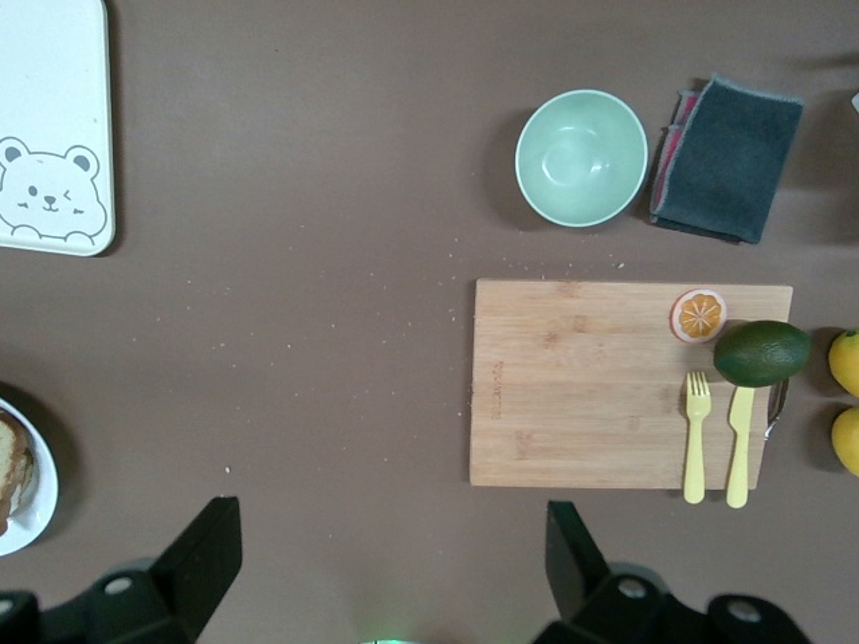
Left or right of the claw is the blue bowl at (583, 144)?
Right for the blue bowl at (583, 144).

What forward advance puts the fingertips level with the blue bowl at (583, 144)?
Around 14.1 inches to go.

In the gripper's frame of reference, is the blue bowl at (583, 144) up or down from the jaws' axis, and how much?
Go 7.6 inches up.

